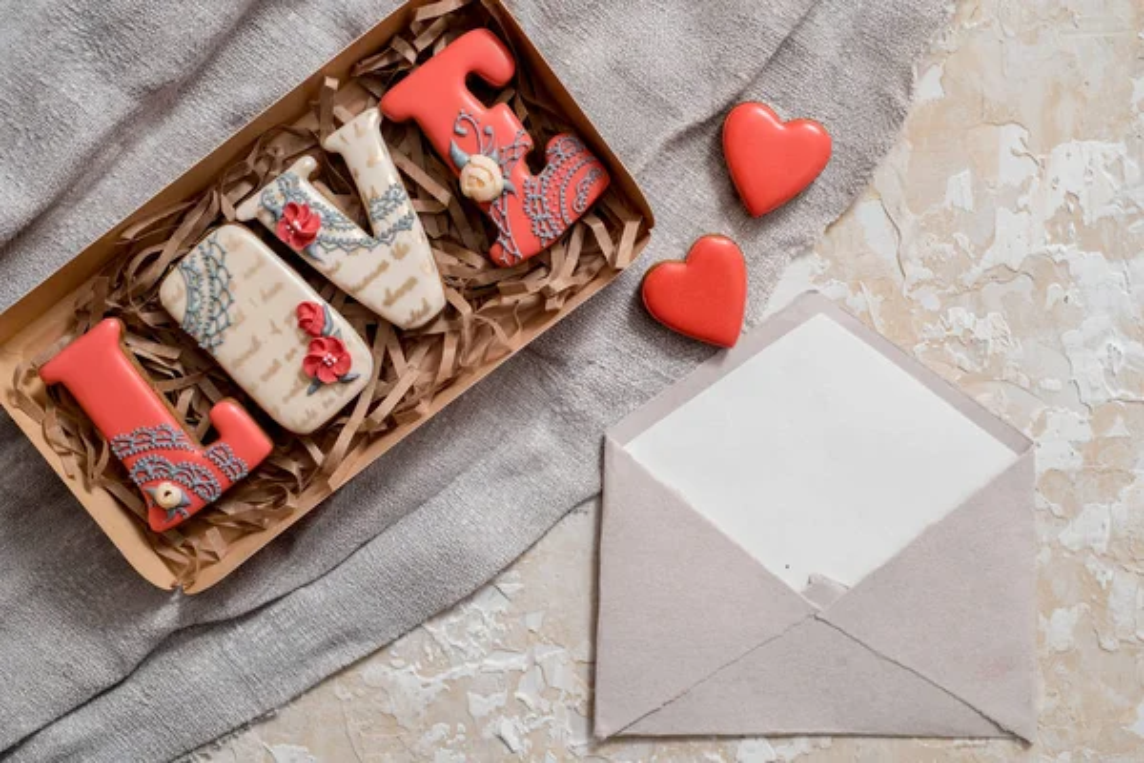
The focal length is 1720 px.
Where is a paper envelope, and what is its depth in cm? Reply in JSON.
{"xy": [817, 550], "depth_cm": 67.4}
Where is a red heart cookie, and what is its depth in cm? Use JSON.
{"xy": [771, 155], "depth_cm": 65.9}
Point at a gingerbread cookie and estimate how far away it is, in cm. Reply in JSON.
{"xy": [496, 147], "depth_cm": 61.5}
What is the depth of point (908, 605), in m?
0.67
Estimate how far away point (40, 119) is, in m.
0.64
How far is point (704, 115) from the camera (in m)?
0.66
